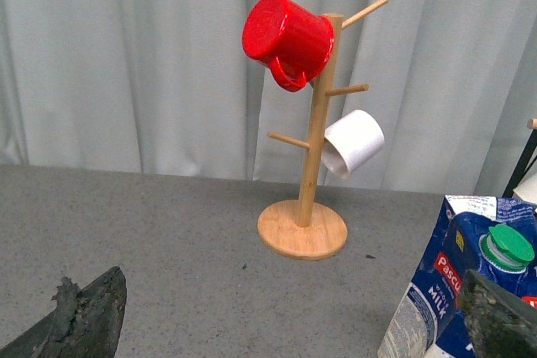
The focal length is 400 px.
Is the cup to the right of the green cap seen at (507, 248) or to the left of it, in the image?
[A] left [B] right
A

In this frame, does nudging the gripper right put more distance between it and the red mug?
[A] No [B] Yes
A

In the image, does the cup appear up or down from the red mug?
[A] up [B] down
B

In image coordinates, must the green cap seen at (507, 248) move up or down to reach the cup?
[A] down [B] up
B

